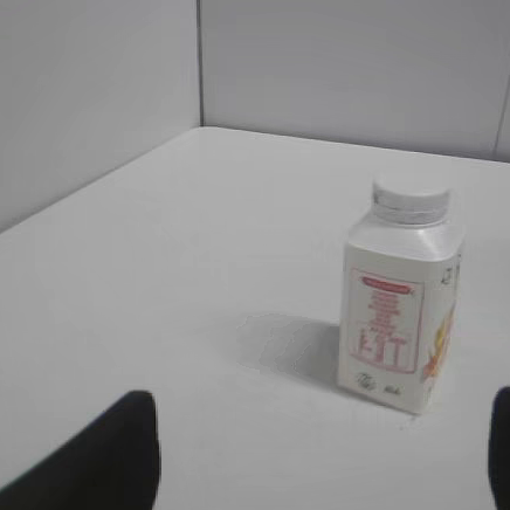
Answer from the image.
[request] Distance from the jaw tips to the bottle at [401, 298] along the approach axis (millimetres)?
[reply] 206
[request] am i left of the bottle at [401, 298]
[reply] Yep
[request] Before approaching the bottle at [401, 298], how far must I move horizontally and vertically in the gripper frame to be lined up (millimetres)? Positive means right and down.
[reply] 49, 64
